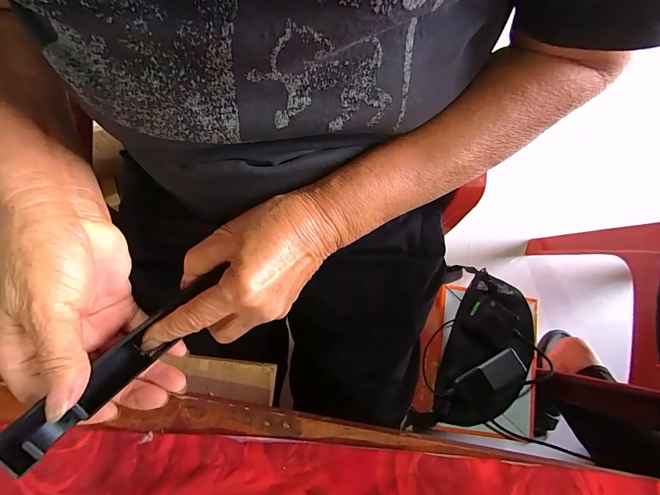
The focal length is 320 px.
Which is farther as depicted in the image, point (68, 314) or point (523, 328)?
point (523, 328)

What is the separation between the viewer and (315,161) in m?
0.239

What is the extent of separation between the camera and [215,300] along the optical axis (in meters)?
0.204

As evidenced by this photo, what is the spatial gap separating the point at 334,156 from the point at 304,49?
90 millimetres

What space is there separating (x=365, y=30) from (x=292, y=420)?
0.923ft

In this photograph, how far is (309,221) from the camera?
8.85 inches

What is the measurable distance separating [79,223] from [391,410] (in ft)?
1.093

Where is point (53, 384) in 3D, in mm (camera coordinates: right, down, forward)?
(-154, 76, 180)

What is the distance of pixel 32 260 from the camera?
17.6cm

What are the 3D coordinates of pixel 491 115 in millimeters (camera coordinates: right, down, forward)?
(109, -89, 217)

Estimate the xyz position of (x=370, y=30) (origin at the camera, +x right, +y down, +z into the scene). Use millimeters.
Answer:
(18, -100, 149)

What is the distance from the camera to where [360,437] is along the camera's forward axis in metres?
0.270

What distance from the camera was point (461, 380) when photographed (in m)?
0.585

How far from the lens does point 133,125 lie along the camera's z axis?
0.200 m

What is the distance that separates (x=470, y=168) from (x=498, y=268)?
0.733 m

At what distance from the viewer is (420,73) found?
18.6 centimetres

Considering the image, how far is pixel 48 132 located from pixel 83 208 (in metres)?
0.068

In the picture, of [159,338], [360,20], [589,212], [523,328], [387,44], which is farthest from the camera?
[589,212]

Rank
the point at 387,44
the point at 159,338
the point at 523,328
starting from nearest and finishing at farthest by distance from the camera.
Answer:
the point at 387,44, the point at 159,338, the point at 523,328

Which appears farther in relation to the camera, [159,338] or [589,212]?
[589,212]

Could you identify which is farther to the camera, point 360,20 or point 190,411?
point 190,411

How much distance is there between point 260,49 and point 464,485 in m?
0.334

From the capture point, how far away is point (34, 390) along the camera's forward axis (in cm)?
19.6
